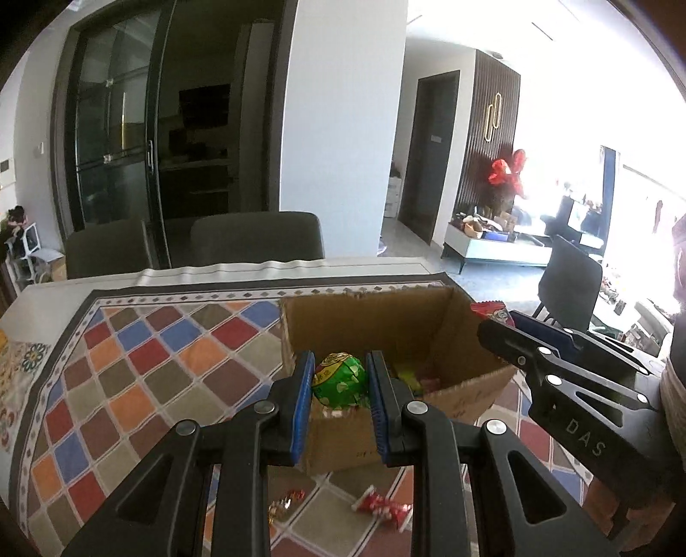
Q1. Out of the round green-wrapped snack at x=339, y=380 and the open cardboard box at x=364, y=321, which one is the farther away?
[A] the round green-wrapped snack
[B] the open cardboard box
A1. [B] the open cardboard box

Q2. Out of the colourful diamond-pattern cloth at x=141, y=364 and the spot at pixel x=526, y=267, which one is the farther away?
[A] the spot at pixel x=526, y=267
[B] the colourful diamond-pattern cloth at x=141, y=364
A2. [A] the spot at pixel x=526, y=267

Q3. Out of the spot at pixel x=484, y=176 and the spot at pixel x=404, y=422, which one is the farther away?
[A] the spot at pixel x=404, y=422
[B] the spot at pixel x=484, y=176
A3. [B] the spot at pixel x=484, y=176

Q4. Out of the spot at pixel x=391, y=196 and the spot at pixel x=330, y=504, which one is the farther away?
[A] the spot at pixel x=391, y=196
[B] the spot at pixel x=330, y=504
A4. [A] the spot at pixel x=391, y=196

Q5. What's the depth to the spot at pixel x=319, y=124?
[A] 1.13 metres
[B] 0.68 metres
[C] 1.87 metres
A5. [A] 1.13 metres

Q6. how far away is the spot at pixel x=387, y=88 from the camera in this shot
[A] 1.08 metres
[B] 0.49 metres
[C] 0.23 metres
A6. [A] 1.08 metres

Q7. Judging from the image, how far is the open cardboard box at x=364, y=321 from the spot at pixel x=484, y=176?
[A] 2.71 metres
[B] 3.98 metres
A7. [A] 2.71 metres

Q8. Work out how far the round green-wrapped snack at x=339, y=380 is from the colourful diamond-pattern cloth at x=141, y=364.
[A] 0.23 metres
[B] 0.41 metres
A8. [B] 0.41 metres

